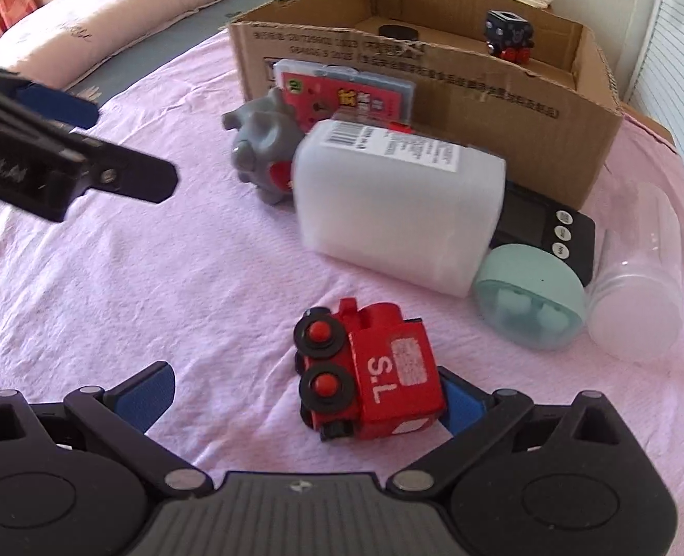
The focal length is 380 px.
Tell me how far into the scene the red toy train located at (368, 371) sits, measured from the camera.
Around 12.0 centimetres
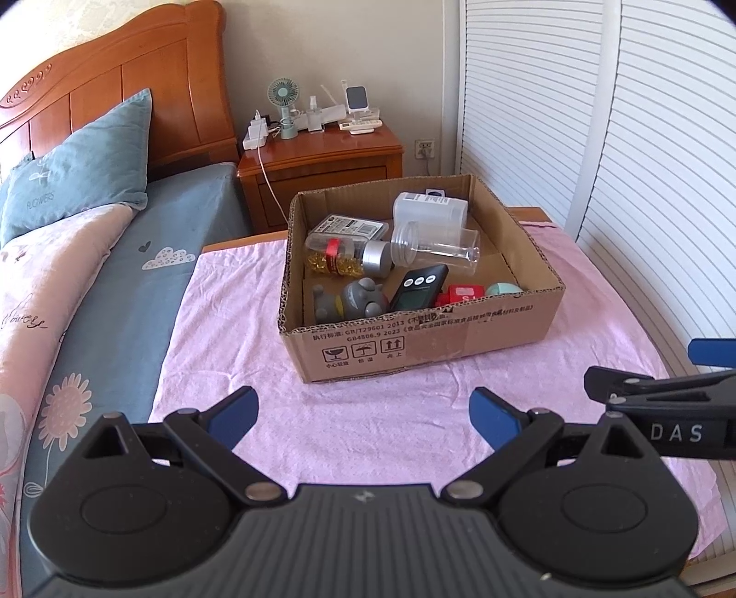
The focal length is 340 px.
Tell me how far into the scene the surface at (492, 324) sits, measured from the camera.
Around 28.5 centimetres
